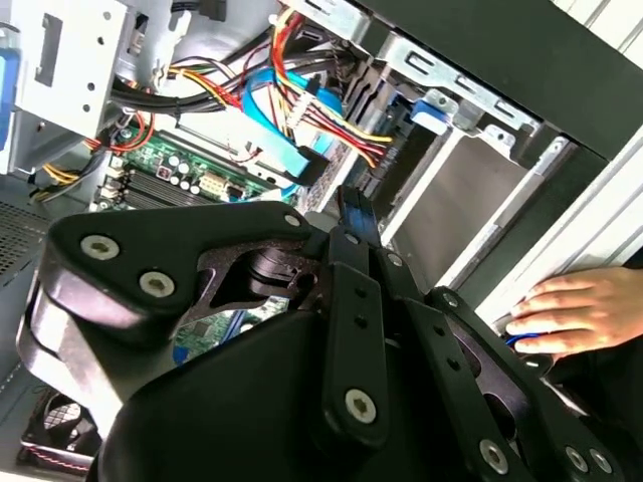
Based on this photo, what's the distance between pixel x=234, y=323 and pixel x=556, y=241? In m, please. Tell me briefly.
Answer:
It's about 0.354 meters.
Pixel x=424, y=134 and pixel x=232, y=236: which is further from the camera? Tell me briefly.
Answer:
I think pixel x=424, y=134.
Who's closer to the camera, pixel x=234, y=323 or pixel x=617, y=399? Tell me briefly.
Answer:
The closer one is pixel x=234, y=323.
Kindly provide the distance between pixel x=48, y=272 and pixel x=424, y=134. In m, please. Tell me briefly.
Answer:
That's roughly 0.171 meters.
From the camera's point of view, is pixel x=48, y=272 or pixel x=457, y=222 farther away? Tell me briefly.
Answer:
That's pixel x=457, y=222.
